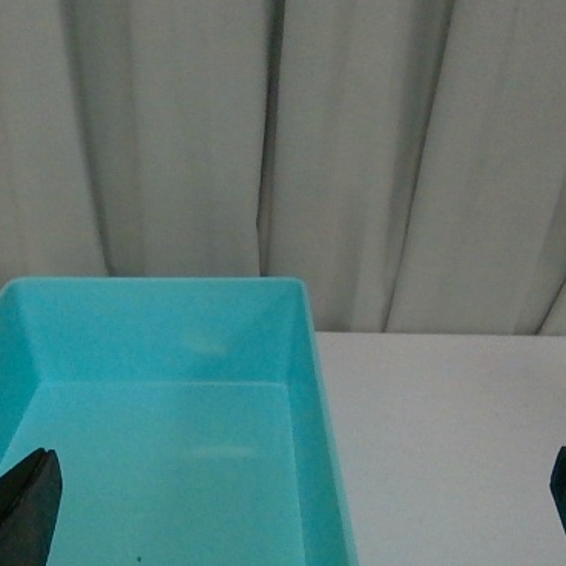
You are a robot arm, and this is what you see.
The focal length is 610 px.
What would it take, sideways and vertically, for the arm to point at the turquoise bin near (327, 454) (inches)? right 1.4 in, then down 5.8 in
